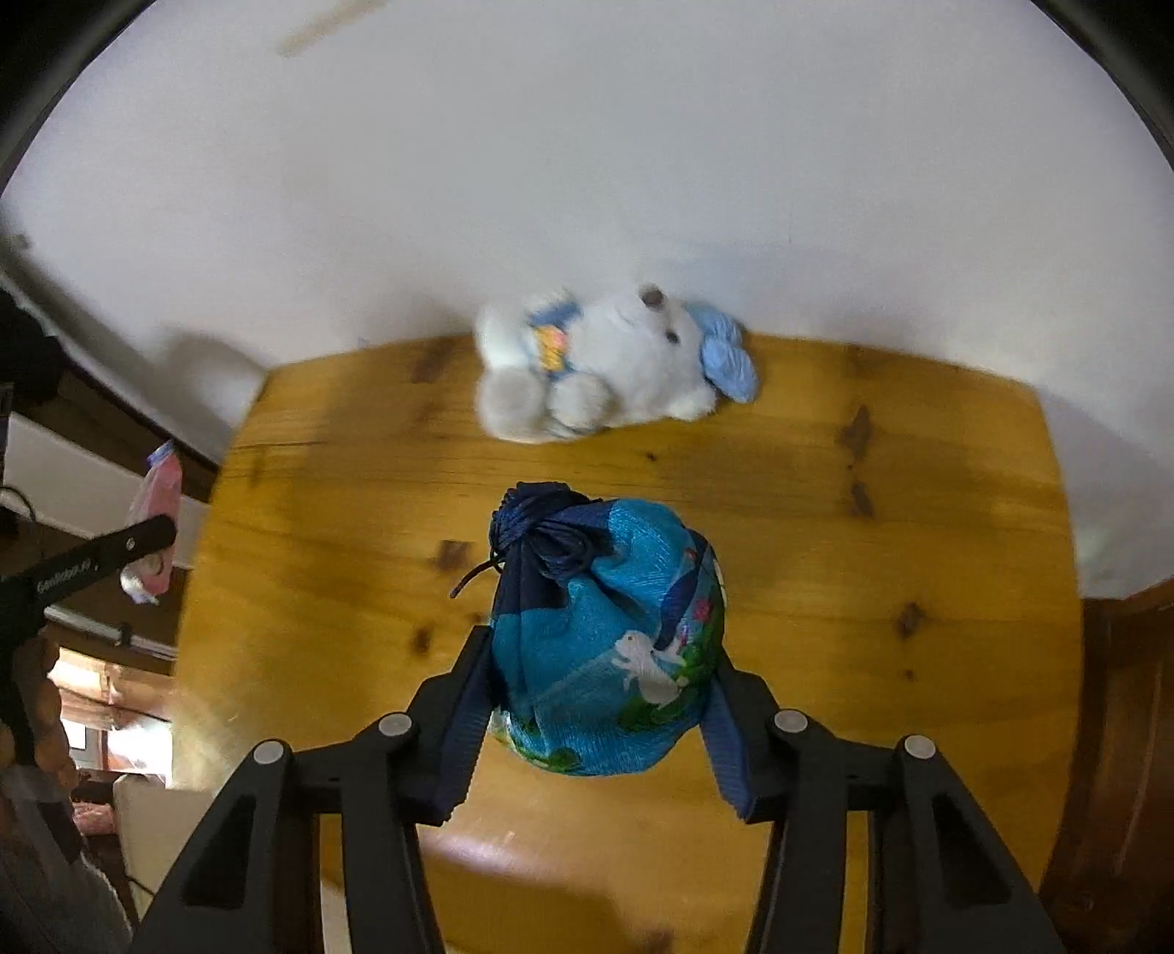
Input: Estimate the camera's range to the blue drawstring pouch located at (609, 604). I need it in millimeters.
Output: Roughly 96 mm.
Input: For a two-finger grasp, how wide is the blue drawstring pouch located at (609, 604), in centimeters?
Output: Approximately 5.2 cm.
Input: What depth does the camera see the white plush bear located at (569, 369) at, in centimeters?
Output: Somewhere near 19.7 cm.
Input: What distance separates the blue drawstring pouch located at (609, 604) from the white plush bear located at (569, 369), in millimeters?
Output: Just about 131 mm.
